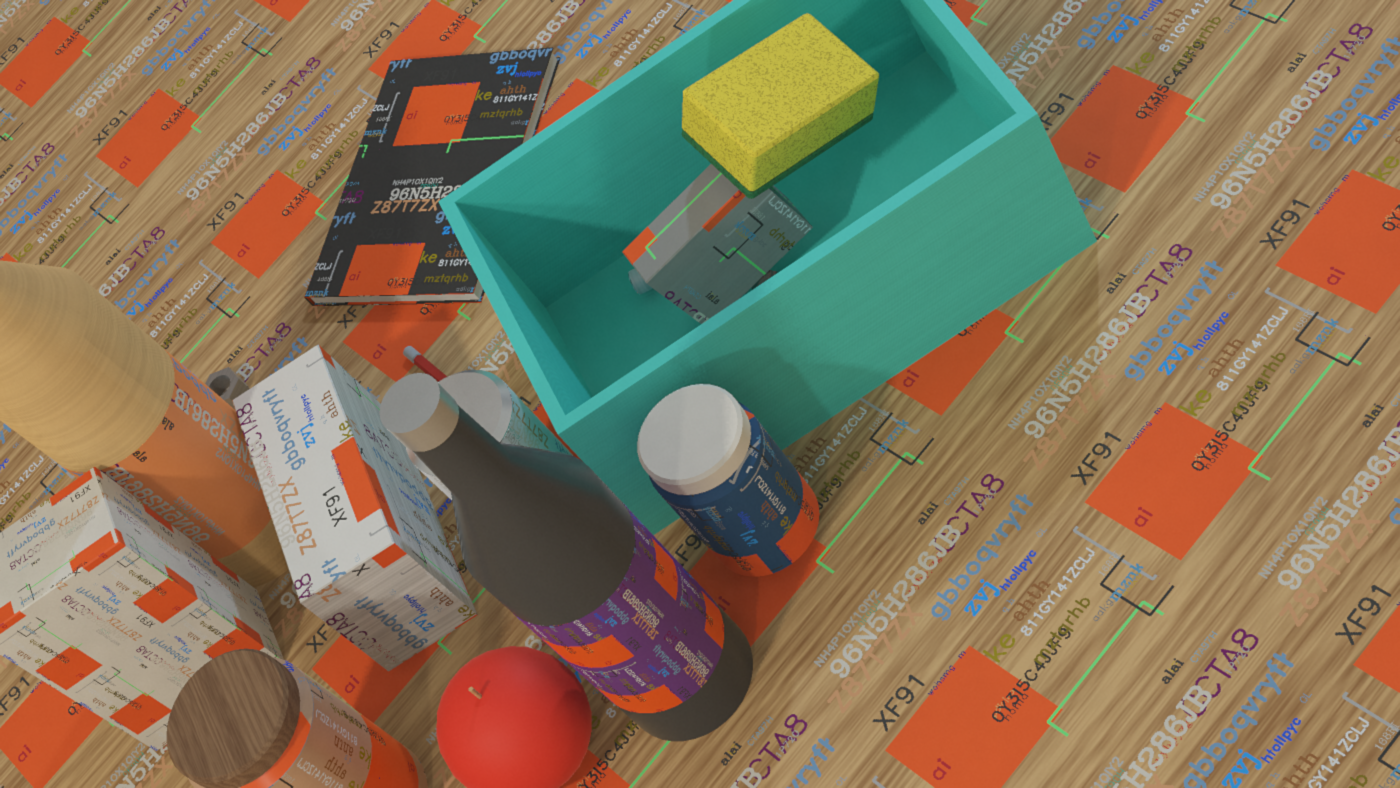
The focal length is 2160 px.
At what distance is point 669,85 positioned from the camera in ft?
4.139

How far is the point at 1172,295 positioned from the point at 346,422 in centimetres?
46.8

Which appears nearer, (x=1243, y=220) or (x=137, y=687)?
(x=1243, y=220)

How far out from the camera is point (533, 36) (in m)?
1.483

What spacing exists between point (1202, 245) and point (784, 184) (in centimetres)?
26.7

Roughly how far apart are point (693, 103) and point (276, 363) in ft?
1.285

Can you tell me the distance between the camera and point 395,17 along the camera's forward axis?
155.4 centimetres

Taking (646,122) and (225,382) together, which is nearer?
(646,122)

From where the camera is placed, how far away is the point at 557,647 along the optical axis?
1.066 meters

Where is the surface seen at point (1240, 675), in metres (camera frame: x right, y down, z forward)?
(0.261, 0.136, 1.044)

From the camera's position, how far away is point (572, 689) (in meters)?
1.140

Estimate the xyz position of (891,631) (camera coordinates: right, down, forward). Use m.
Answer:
(0.101, 0.125, 1.135)

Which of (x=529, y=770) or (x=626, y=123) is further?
(x=626, y=123)

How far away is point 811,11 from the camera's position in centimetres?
126.6

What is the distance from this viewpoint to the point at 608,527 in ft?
3.341

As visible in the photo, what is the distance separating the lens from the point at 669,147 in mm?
1295

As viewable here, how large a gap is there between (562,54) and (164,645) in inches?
19.14
